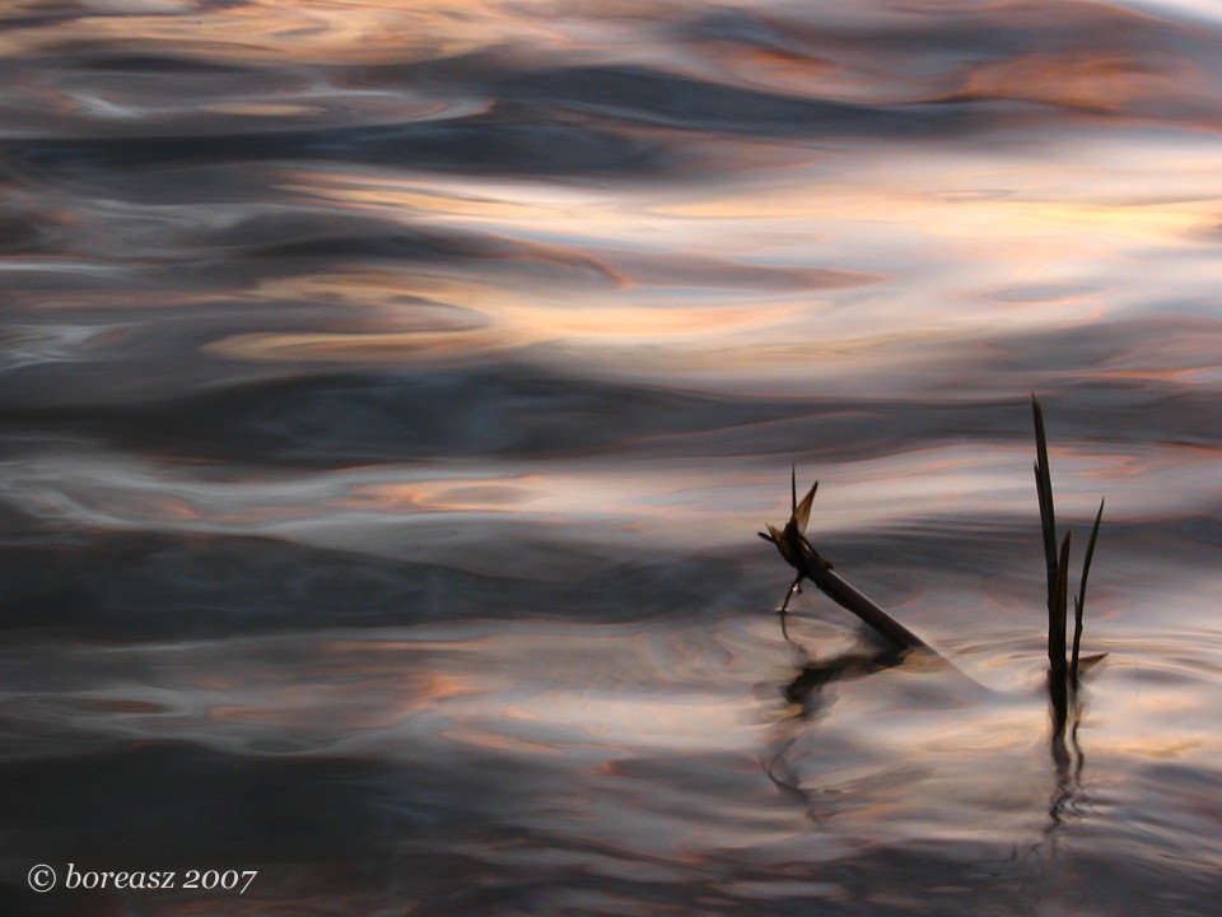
Query: Confirm or deny: the reed blade @ x=1044, y=499 is wider than 0.02 metres.
Result: No.
